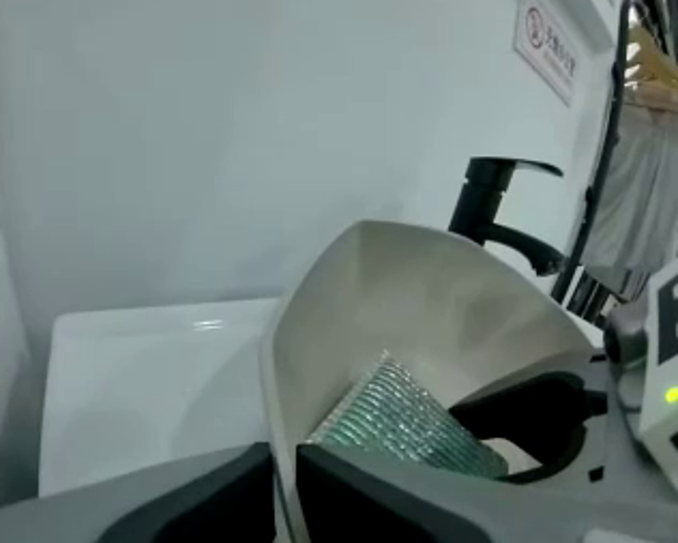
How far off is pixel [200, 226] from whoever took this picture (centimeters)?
25.4 cm
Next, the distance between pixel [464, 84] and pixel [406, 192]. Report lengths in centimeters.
16.2 cm
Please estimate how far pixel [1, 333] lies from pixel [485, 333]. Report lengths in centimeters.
37.6 cm
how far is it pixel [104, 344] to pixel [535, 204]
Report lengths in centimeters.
68.3 cm
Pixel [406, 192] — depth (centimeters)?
37.9 cm
